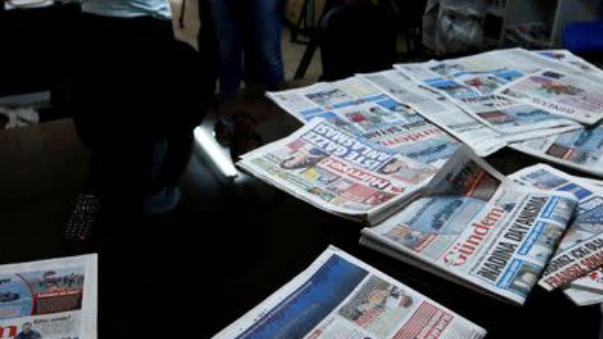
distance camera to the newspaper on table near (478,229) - 107.9 cm
